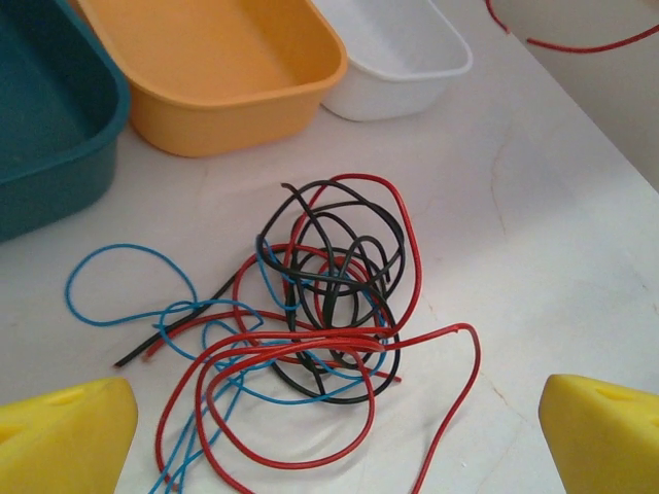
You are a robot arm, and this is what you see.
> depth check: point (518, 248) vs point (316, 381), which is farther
My answer is point (518, 248).
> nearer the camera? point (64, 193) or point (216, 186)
Point (64, 193), I think.
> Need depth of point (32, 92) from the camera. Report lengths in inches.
Maybe 10.3 inches.
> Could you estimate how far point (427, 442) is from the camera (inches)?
9.7 inches or so.
